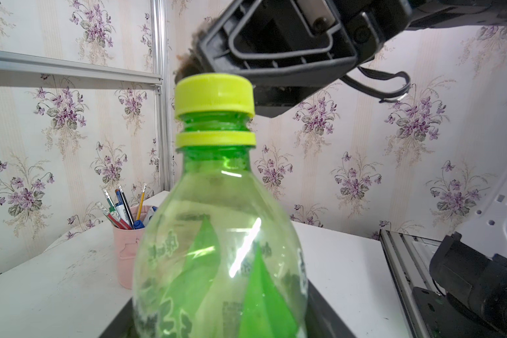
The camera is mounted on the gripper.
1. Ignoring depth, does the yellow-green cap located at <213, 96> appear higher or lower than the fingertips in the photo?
In the photo, the yellow-green cap located at <213, 96> appears higher than the fingertips.
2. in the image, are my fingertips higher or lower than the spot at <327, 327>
In the image, the fingertips appear higher than the spot at <327, 327>.
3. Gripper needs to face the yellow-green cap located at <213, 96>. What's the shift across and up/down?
Shift it 0.5 cm left and 7.3 cm up.
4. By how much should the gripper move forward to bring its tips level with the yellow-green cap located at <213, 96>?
About 1.1 cm along the axis.
